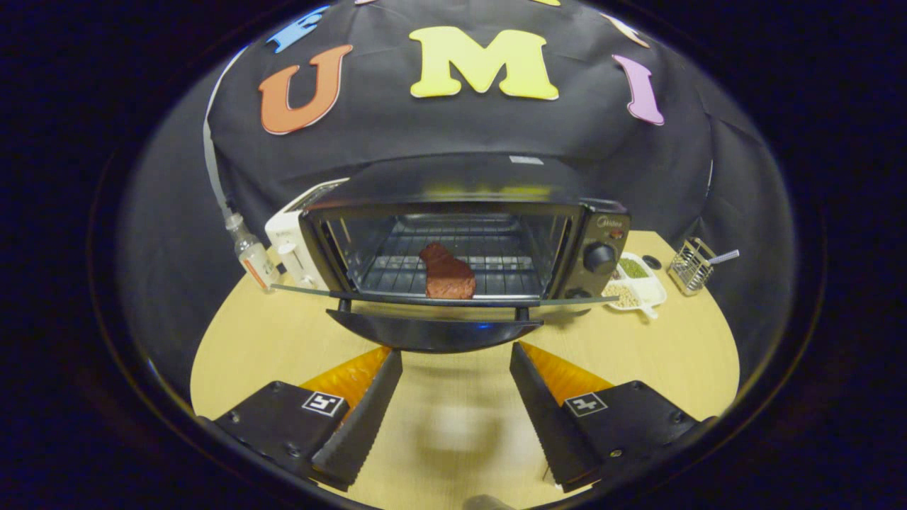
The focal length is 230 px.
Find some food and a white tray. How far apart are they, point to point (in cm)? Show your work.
Food: at (448, 273), depth ≈ 28.6 cm
White tray: at (647, 289), depth ≈ 30.7 cm
Difference in the image plane ≈ 35.9 cm
Depth difference = 30.7 − 28.6 = 2.1 cm
Distance = √(difference in the image plane² + depth difference²) = √(35.9² + 2.1²) = 36.0 cm
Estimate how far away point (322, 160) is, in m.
0.454
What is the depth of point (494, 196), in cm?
18.4
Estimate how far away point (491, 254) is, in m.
0.353
